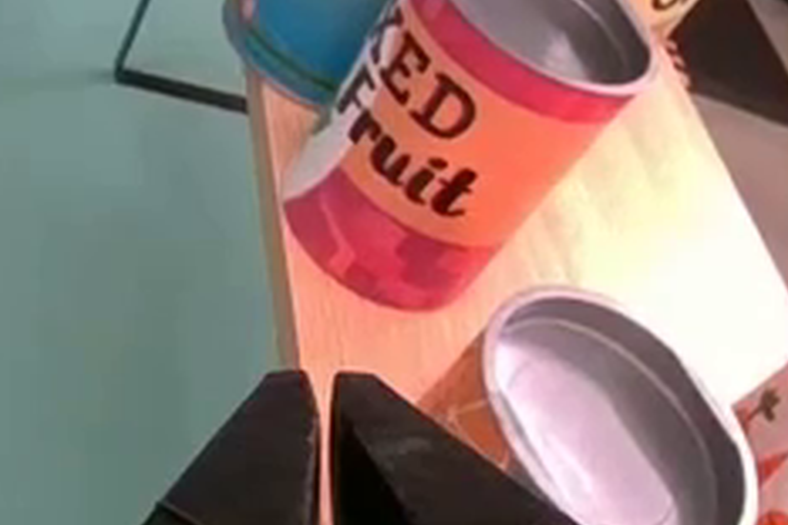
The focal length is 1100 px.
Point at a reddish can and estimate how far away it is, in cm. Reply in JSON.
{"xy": [510, 52], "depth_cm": 24.0}
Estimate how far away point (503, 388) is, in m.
0.231
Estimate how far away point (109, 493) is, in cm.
39.3
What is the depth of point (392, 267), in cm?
28.6
